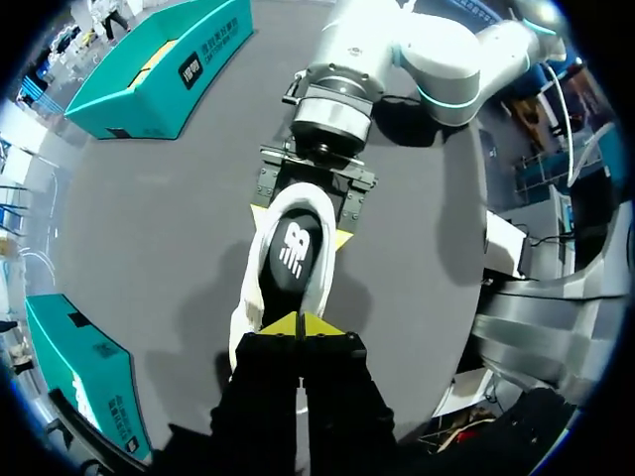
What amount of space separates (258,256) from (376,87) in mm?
217

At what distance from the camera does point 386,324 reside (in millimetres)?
279

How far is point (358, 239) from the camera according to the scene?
11.43 inches

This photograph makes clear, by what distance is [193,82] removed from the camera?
0.250 m

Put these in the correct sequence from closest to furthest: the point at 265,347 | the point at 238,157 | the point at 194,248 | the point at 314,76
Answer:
the point at 265,347
the point at 314,76
the point at 194,248
the point at 238,157

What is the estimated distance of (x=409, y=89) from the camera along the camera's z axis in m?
0.336

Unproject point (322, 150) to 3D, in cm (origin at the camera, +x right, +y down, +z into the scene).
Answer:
(1.2, -7.2, 16.7)

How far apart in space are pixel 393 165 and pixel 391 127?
0.079 metres

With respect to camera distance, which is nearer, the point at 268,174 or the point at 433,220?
the point at 268,174

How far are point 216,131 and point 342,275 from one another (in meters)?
0.301

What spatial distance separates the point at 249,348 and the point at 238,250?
0.687 ft

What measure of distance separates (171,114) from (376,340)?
0.476 m

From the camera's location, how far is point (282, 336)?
91 mm

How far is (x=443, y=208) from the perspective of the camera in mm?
308

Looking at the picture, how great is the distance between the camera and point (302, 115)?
14.6cm

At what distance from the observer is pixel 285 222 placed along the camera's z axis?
0.245m

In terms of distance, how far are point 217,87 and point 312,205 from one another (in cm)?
33.3

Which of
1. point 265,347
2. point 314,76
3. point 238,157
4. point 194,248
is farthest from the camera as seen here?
point 238,157

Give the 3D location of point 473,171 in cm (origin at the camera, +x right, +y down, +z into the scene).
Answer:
(34.7, -13.7, 32.6)

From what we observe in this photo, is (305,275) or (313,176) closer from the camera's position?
(305,275)

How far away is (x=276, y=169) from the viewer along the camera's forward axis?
226 mm

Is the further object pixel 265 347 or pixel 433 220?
pixel 433 220

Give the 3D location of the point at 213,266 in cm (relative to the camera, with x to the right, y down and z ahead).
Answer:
(-13.2, 4.2, 26.9)
